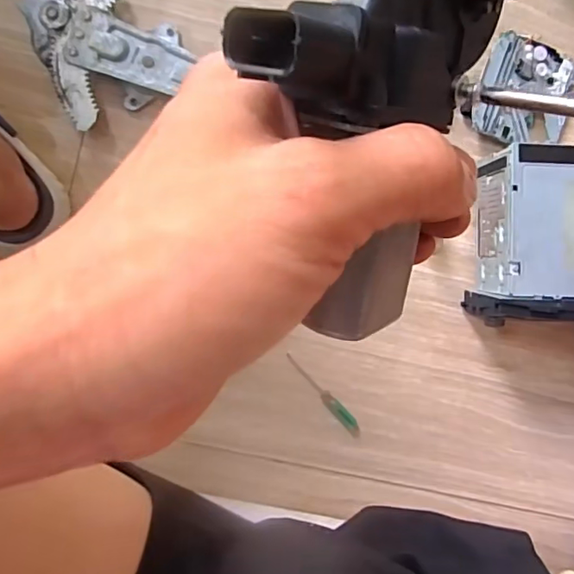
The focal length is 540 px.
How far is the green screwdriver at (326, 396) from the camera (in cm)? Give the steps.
Opposite edges: (286, 357), (360, 431)
Actual size across the view ≈ 12.5 cm
Size in pixels = √((360 - 286)² + (431 - 357)²) = 105 px
Depth = focal length × actual size / size in pixels = 540 × 12.5 / 105 = 64.3 cm
